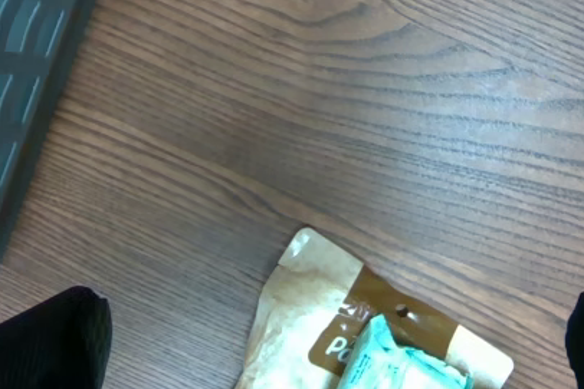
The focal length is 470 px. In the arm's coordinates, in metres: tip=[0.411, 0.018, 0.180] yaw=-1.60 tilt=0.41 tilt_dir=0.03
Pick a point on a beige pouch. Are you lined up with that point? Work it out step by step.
Beige pouch: at (322, 293)
Spot straight below the gripper: (333, 192)
Error right in the image ≈ -0.006 m
Error up in the image ≈ -0.056 m
Image right, in the arm's axes = (cos(yaw), sin(yaw)) = (cos(-1.60), sin(-1.60)) = (-0.029, -1.000)
Image up, in the arm's axes = (-sin(yaw), cos(yaw)) = (1.000, -0.029)
Move = error right × image right + error up × image up = -0.006 × (-0.029, -1.000) + (-0.056) × (1.000, -0.029) = (-0.056, 0.008) m
Target = tip + move = (0.411, 0.018) + (-0.056, 0.008) = (0.355, 0.026) m
Length of the move = √((-0.056)² + 0.008²) = 0.057 m
Lined up (within 0.02 m)? 0.057 ≥ 0.02, so no
